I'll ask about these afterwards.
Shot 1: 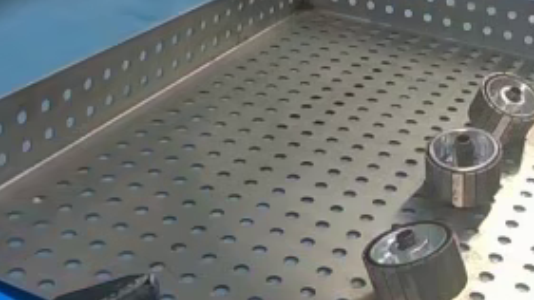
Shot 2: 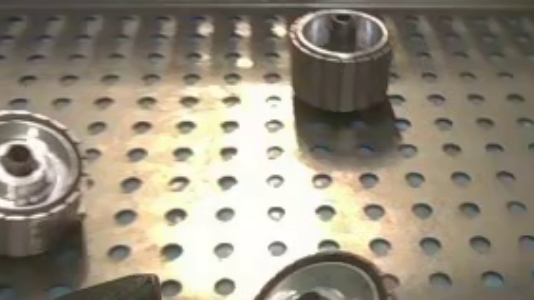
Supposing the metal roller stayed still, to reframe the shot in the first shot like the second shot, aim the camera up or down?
Down.
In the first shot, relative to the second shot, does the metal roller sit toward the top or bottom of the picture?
Bottom.
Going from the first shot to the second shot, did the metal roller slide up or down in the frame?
Up.
